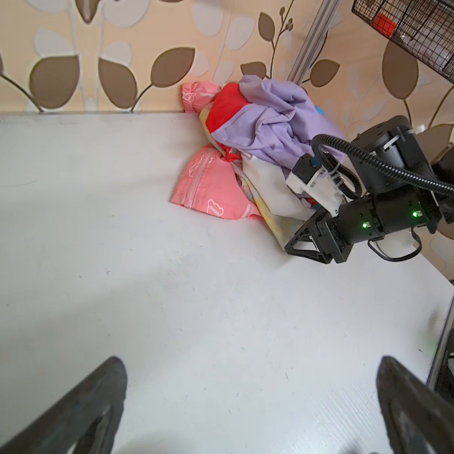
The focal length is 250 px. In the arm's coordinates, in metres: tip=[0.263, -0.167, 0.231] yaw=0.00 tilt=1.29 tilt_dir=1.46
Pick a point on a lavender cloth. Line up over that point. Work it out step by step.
Lavender cloth: pixel (274, 126)
Where the gripper would land: (161, 453)
Gap right in the picture ≈ 0.076 m
Gap up in the picture ≈ 0.409 m
Picture right, in the arm's axes = (cos(yaw), sin(yaw)) = (cos(0.00), sin(0.00)) = (1.000, 0.000)
Picture up, in the arm's axes = (-sin(yaw), cos(yaw)) = (0.000, 1.000)
Move = gap right · picture right + gap up · picture up = 0.076 · (1.000, 0.000) + 0.409 · (0.000, 1.000) = (0.076, 0.409) m
Goal = tip + move = (0.263, -0.167) + (0.076, 0.409) = (0.339, 0.242) m
Distance to move = √(0.076² + 0.409²) = 0.416 m
Lined up before moving (within 0.02 m)? 0.416 ≥ 0.02, so no
